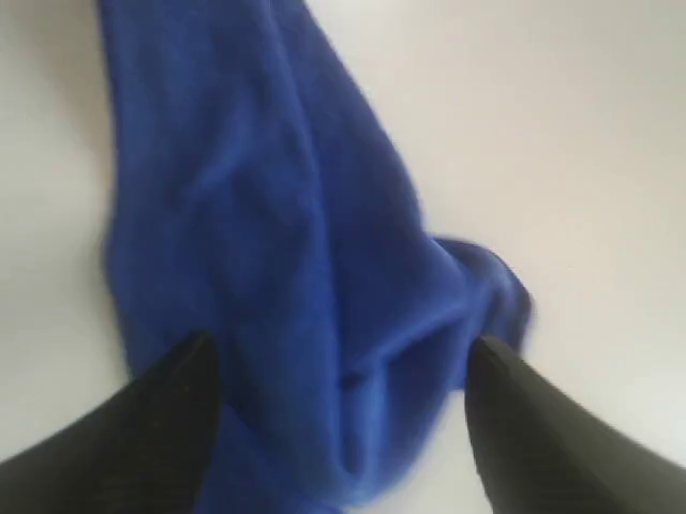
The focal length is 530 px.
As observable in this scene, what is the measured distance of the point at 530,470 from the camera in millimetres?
85

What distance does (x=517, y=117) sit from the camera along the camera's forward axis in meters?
0.302

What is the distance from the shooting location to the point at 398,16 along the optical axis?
31.0 centimetres

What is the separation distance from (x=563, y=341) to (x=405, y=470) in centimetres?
10.5

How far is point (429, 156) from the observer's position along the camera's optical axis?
29.4 centimetres

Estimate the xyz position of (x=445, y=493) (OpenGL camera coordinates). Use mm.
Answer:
(51, -126, -259)

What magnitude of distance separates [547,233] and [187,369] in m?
0.239

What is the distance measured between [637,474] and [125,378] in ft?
0.794

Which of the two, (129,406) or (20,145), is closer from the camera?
(129,406)

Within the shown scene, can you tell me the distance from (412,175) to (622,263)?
0.403 feet

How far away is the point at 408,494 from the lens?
25.8cm

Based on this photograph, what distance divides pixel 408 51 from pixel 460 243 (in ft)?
0.381

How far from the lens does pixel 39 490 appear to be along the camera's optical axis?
2.40 inches

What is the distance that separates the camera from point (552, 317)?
28.0cm

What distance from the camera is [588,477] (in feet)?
0.221

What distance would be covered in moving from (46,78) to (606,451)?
31.2 centimetres

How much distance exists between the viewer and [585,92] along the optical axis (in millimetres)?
309

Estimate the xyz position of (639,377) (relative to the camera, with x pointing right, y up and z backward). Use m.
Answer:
(0.154, -0.074, -0.277)

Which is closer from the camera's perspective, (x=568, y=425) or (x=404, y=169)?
(x=568, y=425)

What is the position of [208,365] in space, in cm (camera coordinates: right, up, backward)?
(-2.7, -2.7, -10.9)

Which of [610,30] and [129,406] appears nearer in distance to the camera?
[129,406]
